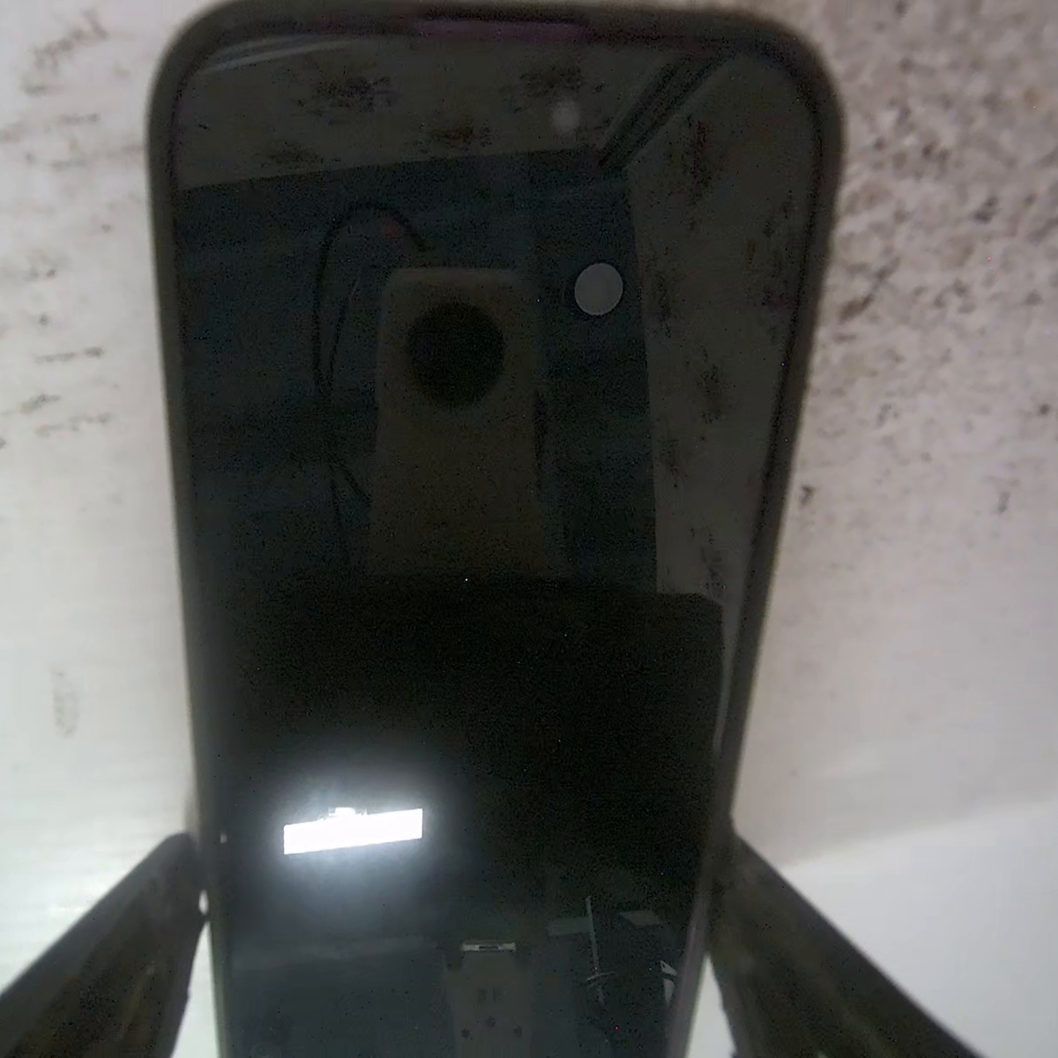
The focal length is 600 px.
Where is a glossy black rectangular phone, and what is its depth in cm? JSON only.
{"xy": [494, 218], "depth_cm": 7.4}
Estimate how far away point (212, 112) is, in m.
0.070
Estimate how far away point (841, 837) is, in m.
0.097
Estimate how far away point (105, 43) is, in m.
0.071
